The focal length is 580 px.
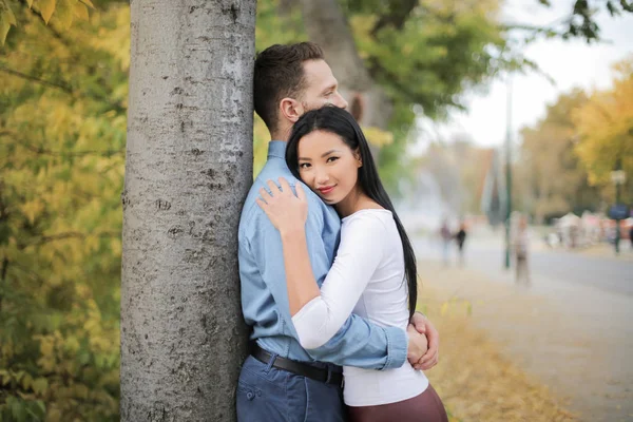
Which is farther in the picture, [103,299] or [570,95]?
[570,95]

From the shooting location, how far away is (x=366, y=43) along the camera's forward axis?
11898mm

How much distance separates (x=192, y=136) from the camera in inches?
81.0

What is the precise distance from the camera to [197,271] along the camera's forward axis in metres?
2.05

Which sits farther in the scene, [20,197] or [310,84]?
[20,197]

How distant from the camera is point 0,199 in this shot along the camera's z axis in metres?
3.88

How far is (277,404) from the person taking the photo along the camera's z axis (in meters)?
1.94

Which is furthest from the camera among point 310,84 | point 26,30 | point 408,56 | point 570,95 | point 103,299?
point 570,95

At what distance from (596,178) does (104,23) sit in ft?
42.1

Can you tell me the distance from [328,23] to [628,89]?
6.66m

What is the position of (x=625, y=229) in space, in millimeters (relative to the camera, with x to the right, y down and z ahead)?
(13713, 820, 25922)

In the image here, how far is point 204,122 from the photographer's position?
2.07m

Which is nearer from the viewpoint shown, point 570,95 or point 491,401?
point 491,401

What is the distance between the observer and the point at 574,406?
4.79m

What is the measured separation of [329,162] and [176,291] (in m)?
0.70

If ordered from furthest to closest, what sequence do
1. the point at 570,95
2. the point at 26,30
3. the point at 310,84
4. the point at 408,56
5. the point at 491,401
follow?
the point at 570,95
the point at 408,56
the point at 491,401
the point at 26,30
the point at 310,84

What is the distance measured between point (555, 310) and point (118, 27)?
354 inches

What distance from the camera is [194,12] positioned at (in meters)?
2.07

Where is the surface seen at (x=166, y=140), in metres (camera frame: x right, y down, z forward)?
(-0.53, -0.25, 2.06)

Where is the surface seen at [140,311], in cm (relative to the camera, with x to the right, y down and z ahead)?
(-63, 36, 210)

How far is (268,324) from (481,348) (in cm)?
634

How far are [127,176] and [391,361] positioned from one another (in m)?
1.17

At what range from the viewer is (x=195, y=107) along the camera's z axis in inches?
81.1
